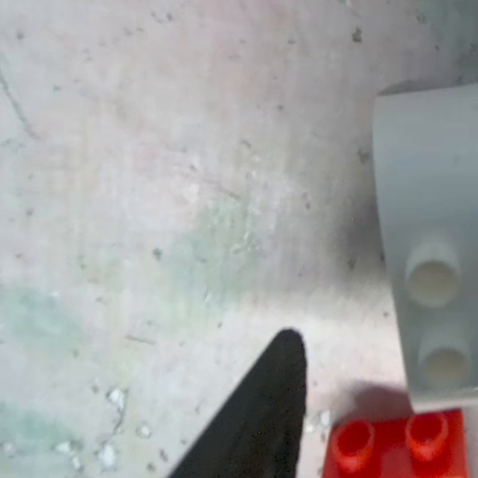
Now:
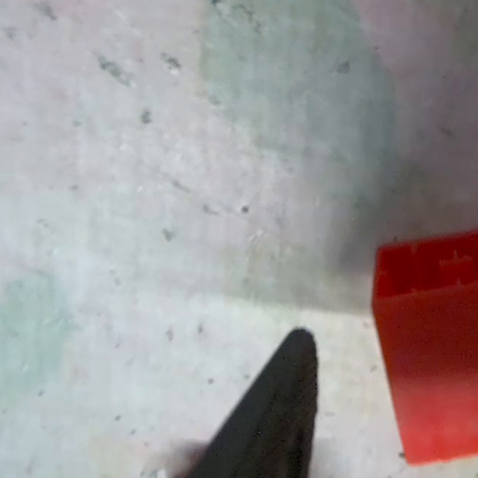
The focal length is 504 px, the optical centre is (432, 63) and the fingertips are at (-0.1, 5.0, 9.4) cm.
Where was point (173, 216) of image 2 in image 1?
[369, 137]
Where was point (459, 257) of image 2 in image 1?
out of view
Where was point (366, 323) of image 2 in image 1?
out of view
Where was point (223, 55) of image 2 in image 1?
out of view
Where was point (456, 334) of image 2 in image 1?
out of view
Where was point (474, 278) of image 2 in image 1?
out of view
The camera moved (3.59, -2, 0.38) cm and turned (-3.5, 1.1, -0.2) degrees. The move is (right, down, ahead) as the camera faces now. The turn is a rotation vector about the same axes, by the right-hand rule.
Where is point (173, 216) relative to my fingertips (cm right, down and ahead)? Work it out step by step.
Match in image 1: (369, 137)
Lens distortion: small
Corrected for the turn = (369, 137) rotated by (3.5, -1.1, 0.2) degrees = (359, 106)
Shift in x = 359 - 173 = 186 px
Pixels from centre = 359 - 432 = -73 px
Depth = (focal length * move right - pixels from centre * move ahead) / shift = (504 * 3.59 - (-73) * 0.38) / 186 = (1809.36 - (-27.74)) / 186 = 1837.1 / 186 = 9.9 cm
Right of the camera ~ -5.1 cm
Down from the camera ~ 2.8 cm
From the fingertips = (right, down, depth) - fingertips = (-5.1, 2.8, 9.9) - (-0.1, 5.0, 9.4) = (-5.0, -2.2, 0.5) cm
Would the fingertips close on that exact spot? maybe
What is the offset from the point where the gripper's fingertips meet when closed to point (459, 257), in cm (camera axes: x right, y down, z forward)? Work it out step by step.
Match in image 1: out of view, so can't triangulate
Depth ~ 9.6 cm
Right of the camera ~ 0.5 cm
Down from the camera ~ 3.4 cm
From the fingertips = (right, down, depth) - fingertips = (0.5, 3.4, 9.6) - (-0.1, 5.0, 9.4) = (0.6, -1.6, 0.2) cm
Would the fingertips close on that exact spot? maybe
